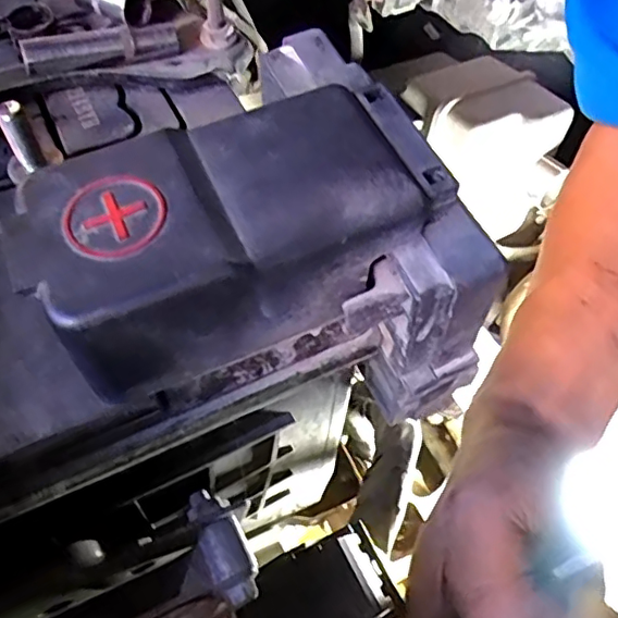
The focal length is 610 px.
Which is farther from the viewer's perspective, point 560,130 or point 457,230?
point 560,130

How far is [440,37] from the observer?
0.75m

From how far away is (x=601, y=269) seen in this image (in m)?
0.29

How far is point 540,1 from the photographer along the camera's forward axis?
38.8 centimetres

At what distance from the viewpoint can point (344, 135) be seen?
0.467 feet

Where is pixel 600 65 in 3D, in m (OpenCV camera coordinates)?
(0.145, -0.122, 0.312)

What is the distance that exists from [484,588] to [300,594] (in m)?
0.06

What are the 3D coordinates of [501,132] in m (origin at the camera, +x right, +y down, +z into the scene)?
(0.146, -0.135, 0.472)

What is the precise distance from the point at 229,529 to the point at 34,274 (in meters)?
0.08

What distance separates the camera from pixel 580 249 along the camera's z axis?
296 millimetres

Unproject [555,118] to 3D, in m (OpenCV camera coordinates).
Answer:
(0.193, -0.150, 0.489)

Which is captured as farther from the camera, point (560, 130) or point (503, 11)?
point (560, 130)

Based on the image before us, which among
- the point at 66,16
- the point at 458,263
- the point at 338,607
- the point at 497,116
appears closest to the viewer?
the point at 458,263

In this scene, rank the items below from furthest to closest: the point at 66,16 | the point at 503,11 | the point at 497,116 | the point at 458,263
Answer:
the point at 497,116, the point at 503,11, the point at 66,16, the point at 458,263

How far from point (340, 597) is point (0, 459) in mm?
114

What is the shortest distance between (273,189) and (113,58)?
10.8 centimetres

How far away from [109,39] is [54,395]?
0.12 metres

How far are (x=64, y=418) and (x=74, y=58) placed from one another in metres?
0.12

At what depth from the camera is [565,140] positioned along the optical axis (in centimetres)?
51.3

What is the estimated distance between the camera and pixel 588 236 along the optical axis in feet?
0.98

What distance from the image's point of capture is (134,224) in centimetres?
12.5

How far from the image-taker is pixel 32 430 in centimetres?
14.0

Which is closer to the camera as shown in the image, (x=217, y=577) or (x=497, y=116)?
(x=217, y=577)
